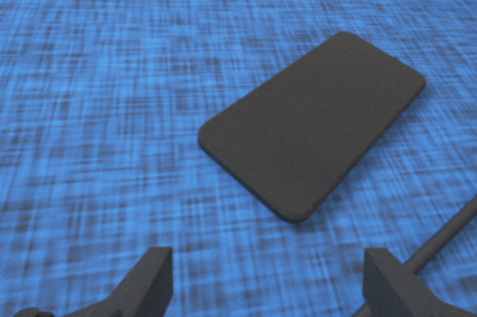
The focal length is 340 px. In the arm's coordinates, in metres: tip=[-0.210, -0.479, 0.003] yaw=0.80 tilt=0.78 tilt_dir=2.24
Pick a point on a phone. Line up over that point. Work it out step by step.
Phone: pixel (311, 123)
Going straight down, the gripper lands at: (254, 296)
Error right in the image ≈ 0.030 m
Error up in the image ≈ 0.086 m
Image right, in the arm's axes = (cos(yaw), sin(yaw)) = (cos(0.80), sin(0.80)) = (0.697, 0.717)
Image up, in the arm's axes = (-sin(yaw), cos(yaw)) = (-0.717, 0.697)
Move = error right × image right + error up × image up = 0.030 × (0.697, 0.717) + 0.086 × (-0.717, 0.697) = (-0.041, 0.081) m
Target = tip + move = (-0.210, -0.479) + (-0.041, 0.081) = (-0.251, -0.398) m
Length of the move = √((-0.041)² + 0.081²) = 0.091 m
Lined up to begin with (within 0.02 m)? 0.091 ≥ 0.02, so no
